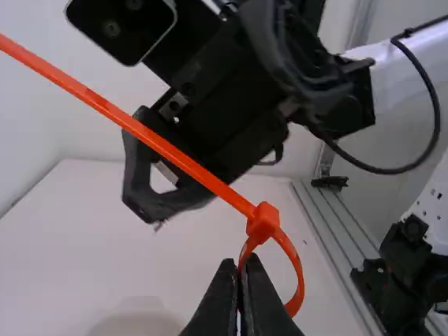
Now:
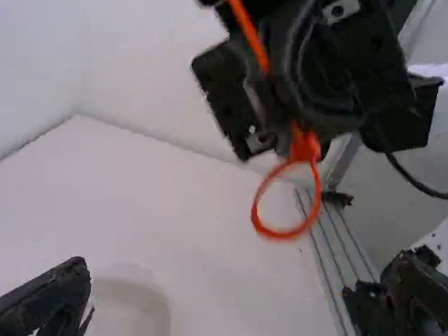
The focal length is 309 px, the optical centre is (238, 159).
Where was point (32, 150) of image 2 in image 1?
[25, 204]
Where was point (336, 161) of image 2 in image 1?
[323, 144]
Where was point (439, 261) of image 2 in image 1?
[427, 226]
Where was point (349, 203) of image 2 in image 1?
[345, 185]
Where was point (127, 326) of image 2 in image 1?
out of view
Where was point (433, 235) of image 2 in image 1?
[418, 202]
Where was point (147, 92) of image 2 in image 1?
hidden
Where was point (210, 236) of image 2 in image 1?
[213, 248]
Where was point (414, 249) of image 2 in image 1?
[403, 220]
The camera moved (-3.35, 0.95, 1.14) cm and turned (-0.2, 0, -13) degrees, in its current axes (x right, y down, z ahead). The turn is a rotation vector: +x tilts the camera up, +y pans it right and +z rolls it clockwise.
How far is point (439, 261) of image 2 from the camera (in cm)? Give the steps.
Same point in image 1: (427, 226)
Lens distortion: small
Corrected for the turn = (427, 226) rotated by (0.2, 0, 13) degrees = (407, 266)
Parallax in x = 407 - 439 = -32 px
Pixels from centre = 407 - 238 = 169 px
Depth = (focal length * move right - pixels from centre * move ahead) / parallax = (309 * (-3.35) - 169 * 1.14) / (-32) = (-1035.15 - 192.66) / (-32) = -1227.81 / (-32) = 38.4 cm
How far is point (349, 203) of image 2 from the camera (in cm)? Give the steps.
Same point in image 1: (345, 185)
Lens distortion: small
Corrected for the turn = (345, 185) rotated by (0.2, 0, 13) degrees = (336, 207)
Parallax in x = 336 - 349 = -13 px
Pixels from centre = 336 - 238 = 98 px
Depth = (focal length * move right - pixels from centre * move ahead) / parallax = (309 * (-3.35) - 98 * 1.14) / (-13) = (-1035.15 - 111.72) / (-13) = -1146.87 / (-13) = 88.2 cm
